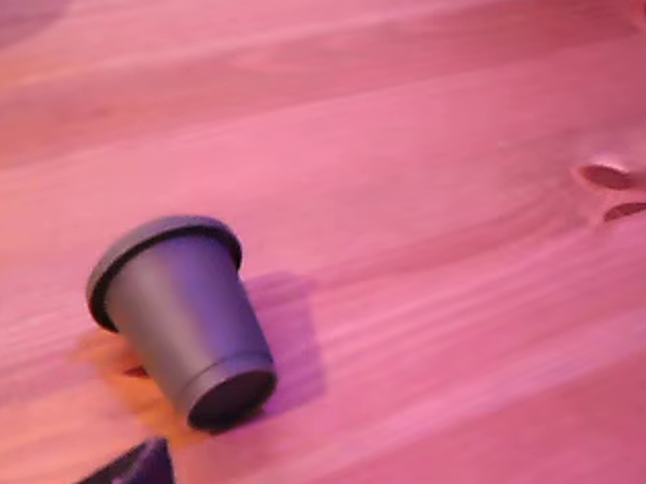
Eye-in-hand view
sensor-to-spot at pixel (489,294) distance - 24.3 cm
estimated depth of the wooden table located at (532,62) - 34.8 cm
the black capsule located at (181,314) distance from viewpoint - 19.7 cm
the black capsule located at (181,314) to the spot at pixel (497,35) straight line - 21.7 cm
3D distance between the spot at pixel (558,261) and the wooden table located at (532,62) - 12.0 cm
